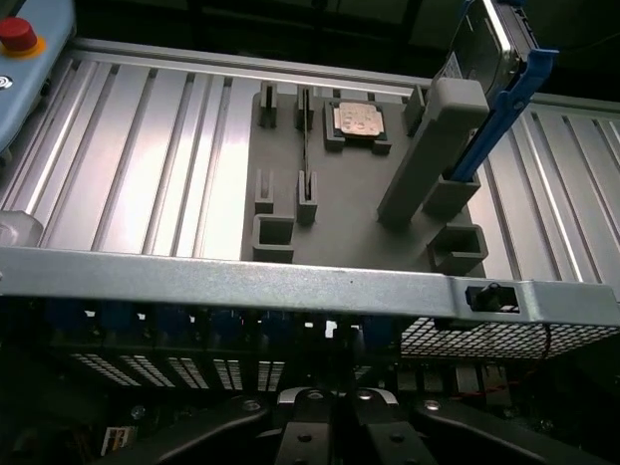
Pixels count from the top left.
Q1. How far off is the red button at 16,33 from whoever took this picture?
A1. 36.7 centimetres.

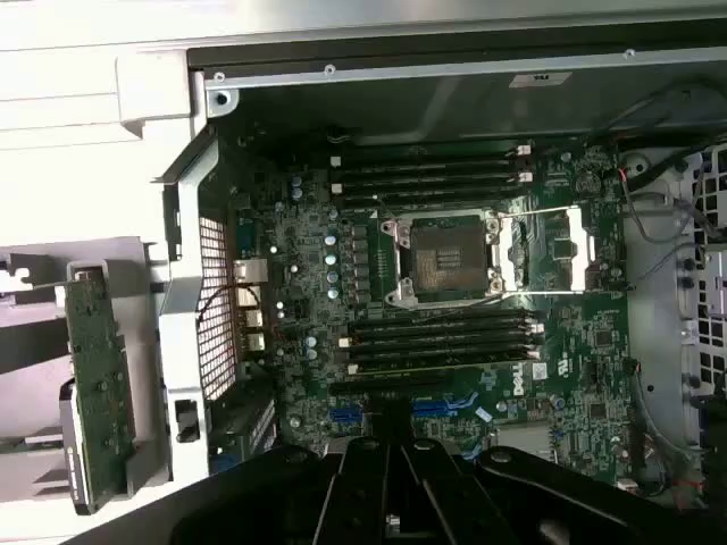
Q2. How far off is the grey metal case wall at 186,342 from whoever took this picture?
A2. 20.3 centimetres.

